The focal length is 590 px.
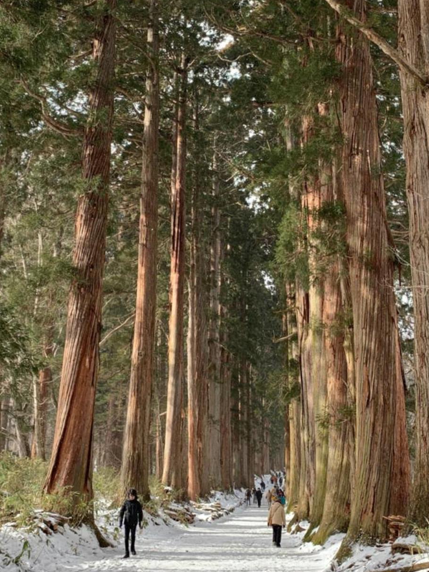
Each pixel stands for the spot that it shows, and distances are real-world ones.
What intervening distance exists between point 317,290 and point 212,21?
6.43 meters

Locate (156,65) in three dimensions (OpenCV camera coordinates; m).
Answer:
(-1.54, -5.93, 15.20)

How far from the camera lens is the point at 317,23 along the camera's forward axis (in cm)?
1063

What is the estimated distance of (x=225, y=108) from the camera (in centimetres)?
1769

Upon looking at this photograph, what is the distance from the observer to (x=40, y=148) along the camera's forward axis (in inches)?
505

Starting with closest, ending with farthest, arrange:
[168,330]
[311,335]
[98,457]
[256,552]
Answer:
[256,552] < [311,335] < [168,330] < [98,457]

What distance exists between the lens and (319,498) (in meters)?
13.7

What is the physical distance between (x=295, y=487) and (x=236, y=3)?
61.0 ft

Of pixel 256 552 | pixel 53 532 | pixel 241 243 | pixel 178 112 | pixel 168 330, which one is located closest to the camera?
pixel 53 532

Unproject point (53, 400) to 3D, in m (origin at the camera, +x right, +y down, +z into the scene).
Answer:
(-5.86, 4.10, 21.88)

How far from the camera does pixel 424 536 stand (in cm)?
643

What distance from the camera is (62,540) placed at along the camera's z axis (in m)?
9.18

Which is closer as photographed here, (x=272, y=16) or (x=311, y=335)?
(x=272, y=16)

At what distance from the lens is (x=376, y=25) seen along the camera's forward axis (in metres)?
9.72

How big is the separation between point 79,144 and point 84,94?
1.16 metres

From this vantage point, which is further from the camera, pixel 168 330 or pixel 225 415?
pixel 225 415

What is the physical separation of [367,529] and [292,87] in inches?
276

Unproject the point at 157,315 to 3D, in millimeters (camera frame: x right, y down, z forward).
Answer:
(-2426, 1211, 25365)

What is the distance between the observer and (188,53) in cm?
1827

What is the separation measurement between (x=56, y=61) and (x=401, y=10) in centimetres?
621

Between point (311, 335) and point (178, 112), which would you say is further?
point (178, 112)

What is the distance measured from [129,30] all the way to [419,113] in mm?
9579

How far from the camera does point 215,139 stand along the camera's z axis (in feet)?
70.8
